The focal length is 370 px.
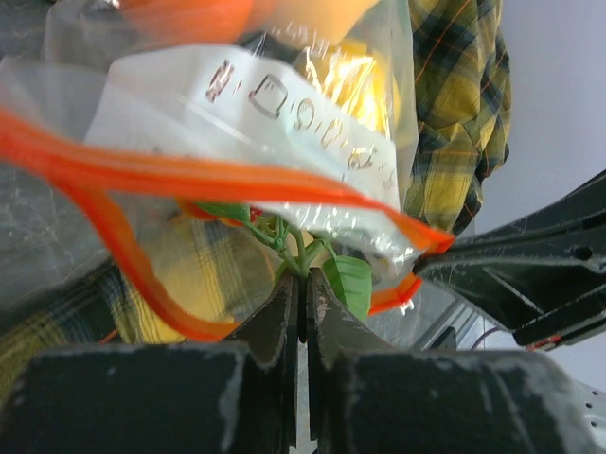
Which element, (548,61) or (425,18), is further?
(548,61)

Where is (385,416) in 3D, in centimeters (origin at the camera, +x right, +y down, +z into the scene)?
(0.6, 1.6, 3.0)

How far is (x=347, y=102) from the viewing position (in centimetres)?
13.4

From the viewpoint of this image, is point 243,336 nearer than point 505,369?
No

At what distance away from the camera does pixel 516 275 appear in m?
0.202

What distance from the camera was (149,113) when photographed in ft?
0.307

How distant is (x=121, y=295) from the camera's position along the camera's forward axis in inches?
7.21

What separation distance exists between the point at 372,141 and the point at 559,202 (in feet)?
0.433

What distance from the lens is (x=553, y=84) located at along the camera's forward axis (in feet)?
2.030

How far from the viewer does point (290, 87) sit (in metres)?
0.110

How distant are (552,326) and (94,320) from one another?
23.6cm

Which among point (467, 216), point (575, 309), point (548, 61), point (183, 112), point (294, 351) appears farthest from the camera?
point (548, 61)

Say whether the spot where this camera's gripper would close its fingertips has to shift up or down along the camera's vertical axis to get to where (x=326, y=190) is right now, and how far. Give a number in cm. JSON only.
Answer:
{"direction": "up", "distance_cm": 3.0}

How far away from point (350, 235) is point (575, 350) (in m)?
0.756

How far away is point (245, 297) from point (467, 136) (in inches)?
12.93

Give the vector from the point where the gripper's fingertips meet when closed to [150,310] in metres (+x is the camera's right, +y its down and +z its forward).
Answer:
(-0.082, 0.026, 0.047)

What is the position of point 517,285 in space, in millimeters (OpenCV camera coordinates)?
(118, 33, 207)

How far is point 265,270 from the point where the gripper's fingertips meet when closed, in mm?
111

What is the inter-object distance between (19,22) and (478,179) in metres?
0.568

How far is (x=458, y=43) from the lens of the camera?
435 mm

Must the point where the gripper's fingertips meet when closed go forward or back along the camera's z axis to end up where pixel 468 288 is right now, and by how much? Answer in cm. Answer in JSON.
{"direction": "forward", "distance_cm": 5.9}

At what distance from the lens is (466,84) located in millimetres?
425

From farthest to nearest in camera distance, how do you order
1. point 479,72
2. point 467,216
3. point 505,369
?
point 467,216 → point 479,72 → point 505,369

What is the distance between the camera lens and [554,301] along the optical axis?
202 mm

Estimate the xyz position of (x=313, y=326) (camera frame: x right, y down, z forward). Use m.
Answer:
(0.001, 0.024, 0.089)

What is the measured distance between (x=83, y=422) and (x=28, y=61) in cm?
18.2

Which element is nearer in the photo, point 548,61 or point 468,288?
point 468,288
